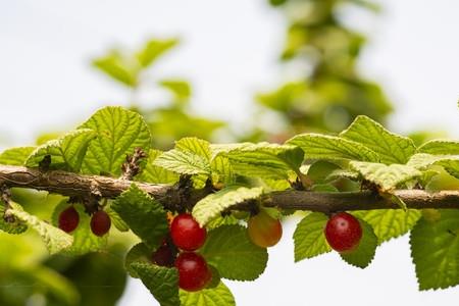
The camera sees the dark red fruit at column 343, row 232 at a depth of 0.372m.
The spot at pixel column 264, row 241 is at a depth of 0.378m.
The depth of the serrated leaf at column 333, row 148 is 0.369m.
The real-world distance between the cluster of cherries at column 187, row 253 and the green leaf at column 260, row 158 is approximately 0.041m.
